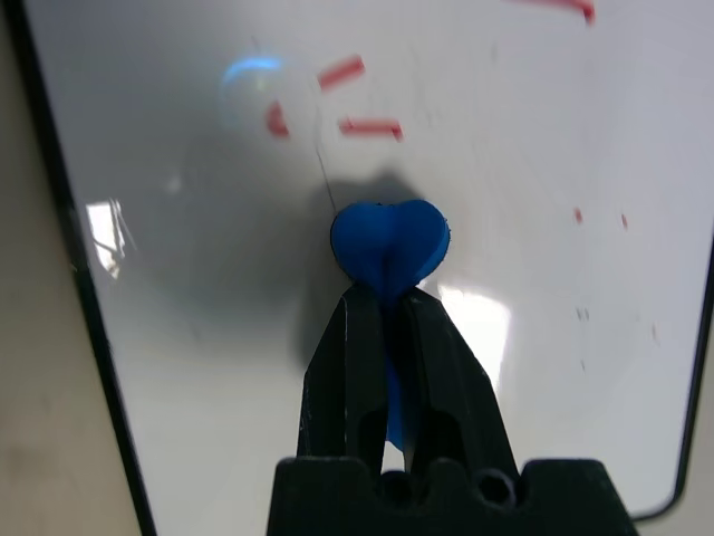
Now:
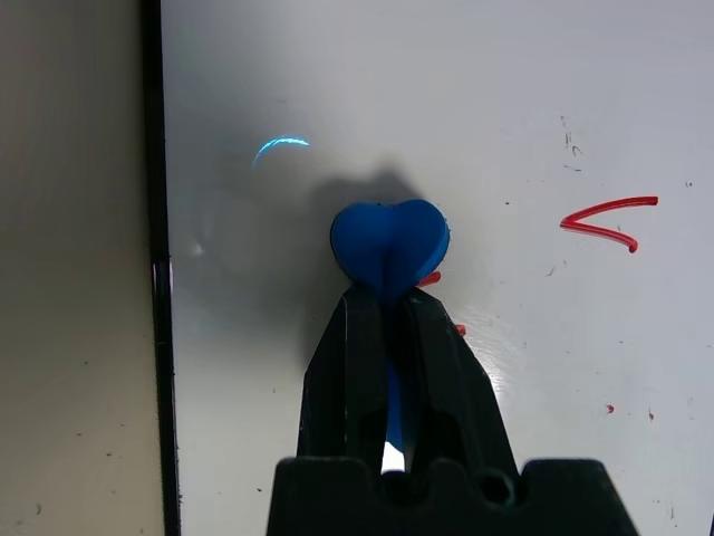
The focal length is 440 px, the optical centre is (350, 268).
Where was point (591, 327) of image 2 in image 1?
[549, 134]
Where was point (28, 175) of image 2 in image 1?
out of view
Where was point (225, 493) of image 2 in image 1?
[163, 355]
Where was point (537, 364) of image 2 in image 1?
[491, 182]
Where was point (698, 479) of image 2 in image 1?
[680, 302]
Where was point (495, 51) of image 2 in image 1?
out of view
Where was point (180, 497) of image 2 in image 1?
[114, 364]
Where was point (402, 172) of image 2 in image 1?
moved
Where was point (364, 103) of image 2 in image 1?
out of view
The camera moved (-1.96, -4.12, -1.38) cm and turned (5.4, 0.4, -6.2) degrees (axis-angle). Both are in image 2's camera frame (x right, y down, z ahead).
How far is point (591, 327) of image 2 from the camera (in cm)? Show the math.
Same point in image 1: (549, 134)
Lens distortion: small
Without the rotation = (549, 134) rotated by (-5.4, -0.4, 6.2) degrees = (552, 200)
Parallax in y = 200 - 327 = -127 px
Pixels from centre = 200 - 268 = -68 px
Depth = (focal length × move down - pixels from centre × move ahead) / parallax = (440 × (-4.12) - (-68) × (-1.38)) / (-127) = (-1812.8 - 93.84) / (-127) = -1906.64 / (-127) = 15.0 cm
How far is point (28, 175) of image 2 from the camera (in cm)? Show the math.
Same point in image 1: out of view, so can't triangulate
Depth by eye ≈ 9.9 cm
